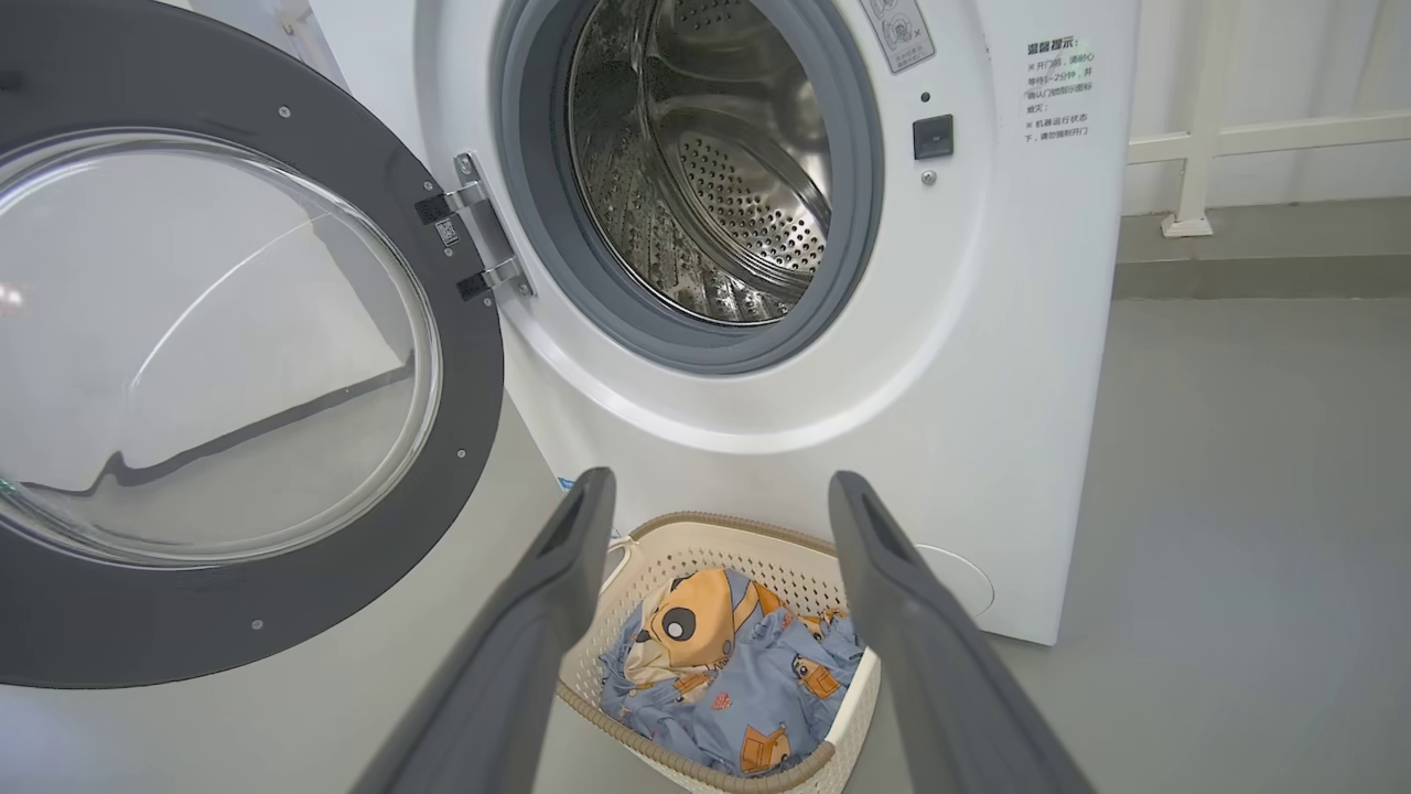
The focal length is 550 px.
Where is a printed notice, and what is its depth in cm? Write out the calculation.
Pixel: (1055, 106)
Endpoints: (1024, 88), (1091, 91)
Size in the image = √((1091 − 1024)² + (91 − 88)²) = 67 px
Actual size ≈ 3.0 cm
Depth = focal length × actual size / size in the image = 550 × 3.0 / 67 = 24.6 cm
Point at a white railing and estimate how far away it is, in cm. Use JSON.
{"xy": [1207, 141], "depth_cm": 82.6}
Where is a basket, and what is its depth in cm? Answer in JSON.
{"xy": [684, 542], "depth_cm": 59.1}
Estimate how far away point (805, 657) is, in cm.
47.3
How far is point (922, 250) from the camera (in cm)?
34.8
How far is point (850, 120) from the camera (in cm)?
32.0
